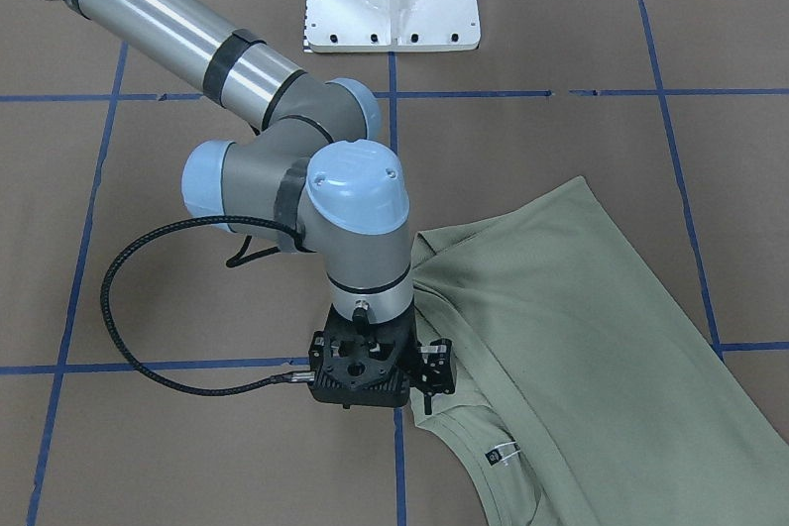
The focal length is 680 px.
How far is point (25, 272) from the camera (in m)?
0.855
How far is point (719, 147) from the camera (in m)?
0.991
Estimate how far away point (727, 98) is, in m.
1.021
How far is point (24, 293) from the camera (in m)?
0.848
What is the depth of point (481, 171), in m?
0.951
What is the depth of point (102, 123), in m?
0.962
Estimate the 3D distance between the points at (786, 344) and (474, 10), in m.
0.660
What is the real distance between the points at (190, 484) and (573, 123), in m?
0.694
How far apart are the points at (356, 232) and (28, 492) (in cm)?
52.9
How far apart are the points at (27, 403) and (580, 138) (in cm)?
78.3
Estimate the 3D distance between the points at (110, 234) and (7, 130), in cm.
23.4
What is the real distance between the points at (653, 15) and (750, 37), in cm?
15.5
